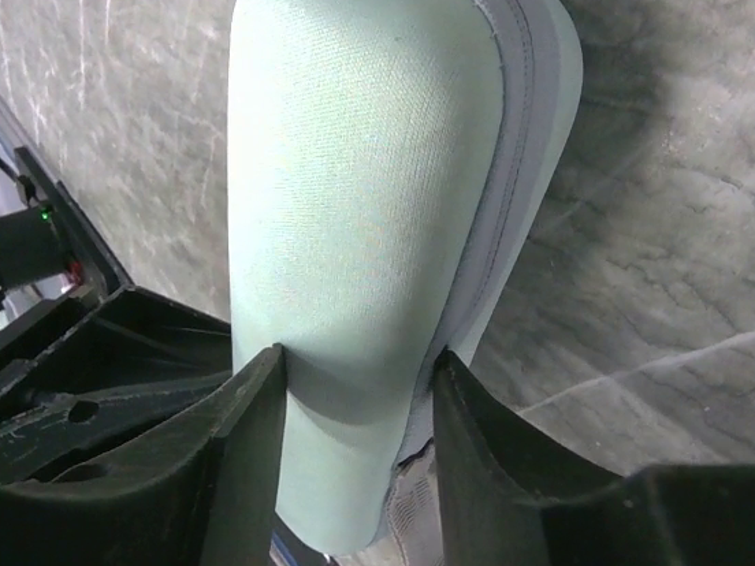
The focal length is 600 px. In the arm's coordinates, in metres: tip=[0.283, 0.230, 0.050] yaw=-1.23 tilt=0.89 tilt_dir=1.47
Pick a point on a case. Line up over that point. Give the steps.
Case: at (368, 166)
Where the gripper would land: (361, 360)
Gap right in the picture: about 0.011 m
Gap up in the picture: about 0.055 m
Picture right, in the arm's axes = (cos(yaw), sin(yaw)) = (cos(-1.23), sin(-1.23)) = (0.334, -0.942)
Picture up, in the arm's axes = (-sin(yaw), cos(yaw)) = (0.942, 0.334)
Move = gap right * picture right + gap up * picture up = 0.011 * (0.334, -0.942) + 0.055 * (0.942, 0.334) = (0.055, 0.008) m
Target = tip + move = (0.283, 0.230) + (0.055, 0.008) = (0.338, 0.238) m
Length of the move = sqrt(0.055^2 + 0.008^2) = 0.056 m
Lined up already (within 0.02 m)? 0.056 >= 0.02, so no
